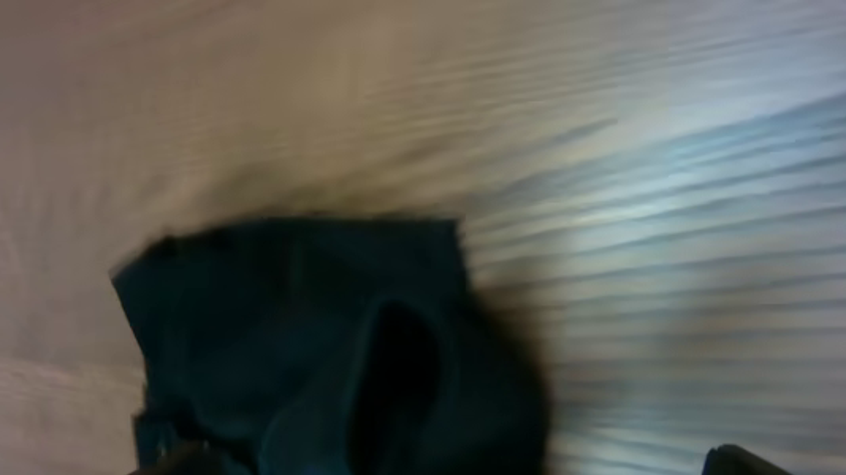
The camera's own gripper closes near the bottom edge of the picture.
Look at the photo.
Is the arm lined up on the gathered dark fabric at column 336, row 311, give or take 1in? Yes or no?
No.
If the hand keeps moving straight where it points, how far until the fingertips are level with the gathered dark fabric at column 336, row 311, in inches? Leave out the unit.
4.7
